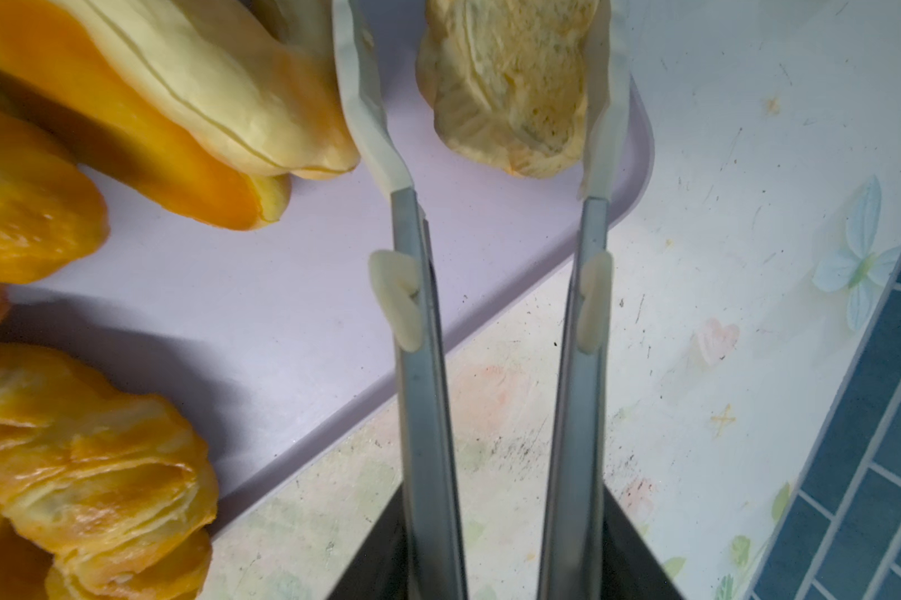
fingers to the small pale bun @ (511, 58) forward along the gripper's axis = 0.08 m
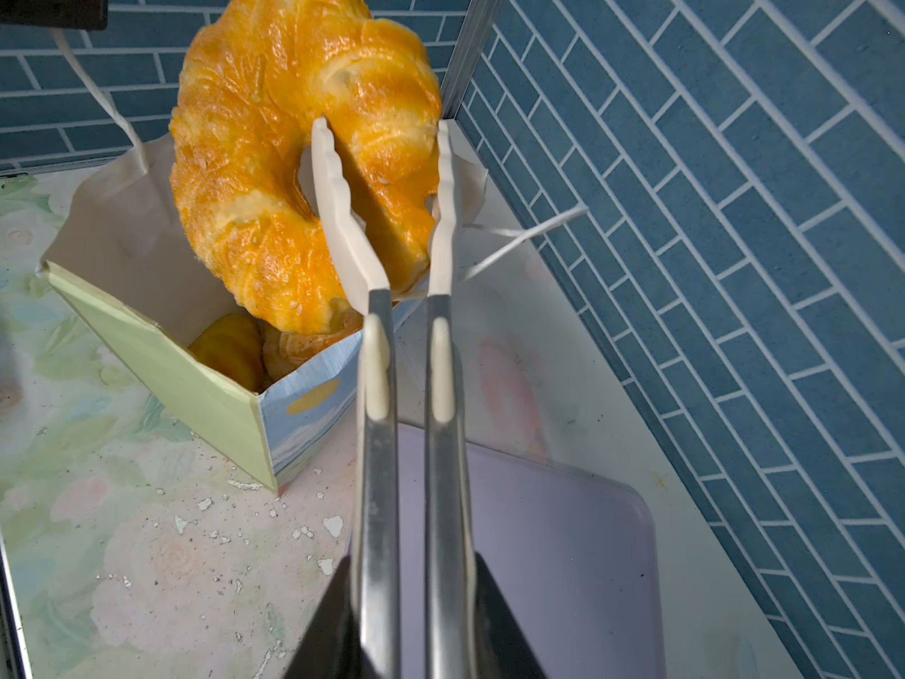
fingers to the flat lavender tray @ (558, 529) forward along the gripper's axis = 0.26 m
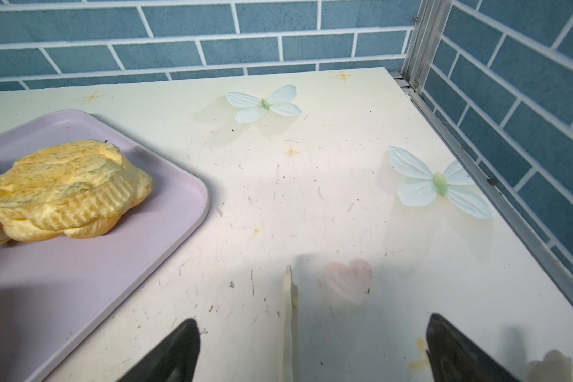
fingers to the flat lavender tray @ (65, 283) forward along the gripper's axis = 0.06 m
